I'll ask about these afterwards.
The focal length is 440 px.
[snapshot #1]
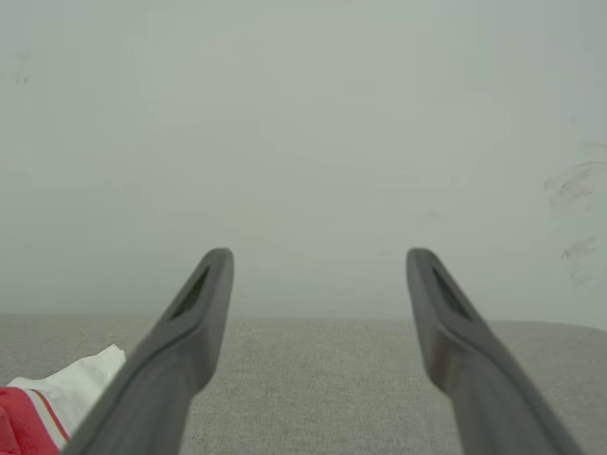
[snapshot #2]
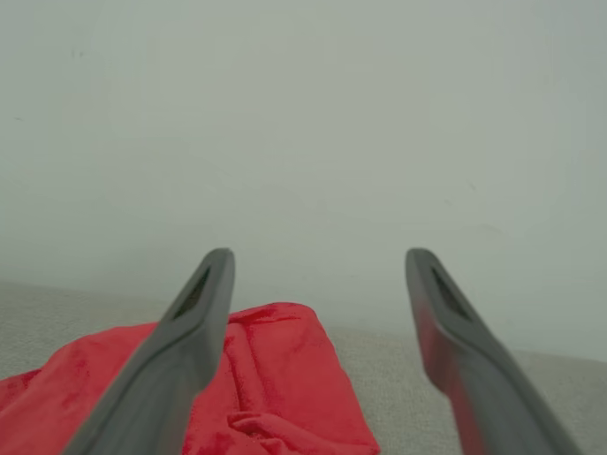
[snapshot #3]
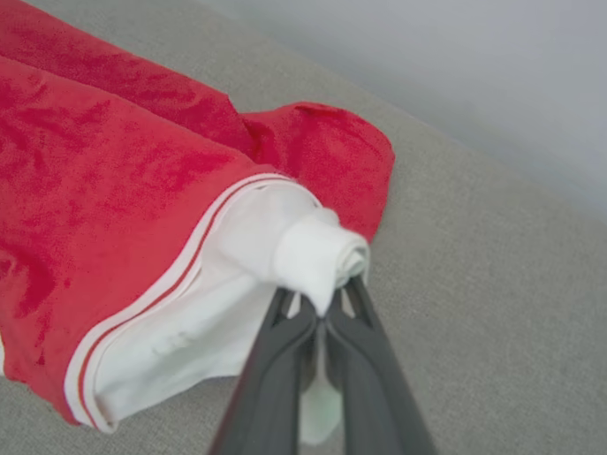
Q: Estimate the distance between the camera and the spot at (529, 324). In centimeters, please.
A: 34.3
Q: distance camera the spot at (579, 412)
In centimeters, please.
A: 31.7
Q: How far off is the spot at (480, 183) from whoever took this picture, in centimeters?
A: 40.7
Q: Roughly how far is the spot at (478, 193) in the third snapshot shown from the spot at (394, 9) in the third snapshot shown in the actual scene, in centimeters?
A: 26.7
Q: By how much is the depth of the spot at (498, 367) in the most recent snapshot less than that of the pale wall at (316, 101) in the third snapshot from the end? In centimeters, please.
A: 24.0
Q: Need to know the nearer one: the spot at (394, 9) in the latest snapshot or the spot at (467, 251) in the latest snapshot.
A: spot at (467, 251) in the latest snapshot
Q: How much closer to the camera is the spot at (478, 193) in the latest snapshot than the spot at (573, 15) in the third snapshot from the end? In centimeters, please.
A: 11.4
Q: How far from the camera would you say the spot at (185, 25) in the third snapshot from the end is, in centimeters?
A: 54.5
